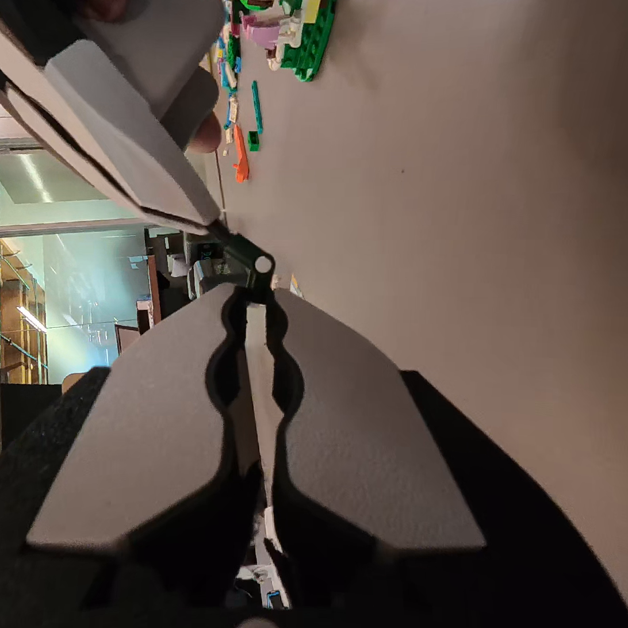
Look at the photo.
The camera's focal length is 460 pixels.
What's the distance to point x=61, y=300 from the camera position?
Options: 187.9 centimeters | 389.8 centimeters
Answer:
389.8 centimeters
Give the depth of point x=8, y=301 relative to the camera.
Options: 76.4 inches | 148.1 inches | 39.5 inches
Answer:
148.1 inches
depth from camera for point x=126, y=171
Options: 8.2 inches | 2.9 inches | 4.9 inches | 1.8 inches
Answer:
4.9 inches
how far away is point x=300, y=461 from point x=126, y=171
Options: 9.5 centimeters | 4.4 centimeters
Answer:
9.5 centimeters
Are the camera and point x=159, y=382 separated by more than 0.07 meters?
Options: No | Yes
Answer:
Yes
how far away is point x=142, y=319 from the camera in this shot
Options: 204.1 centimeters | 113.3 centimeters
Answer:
204.1 centimeters
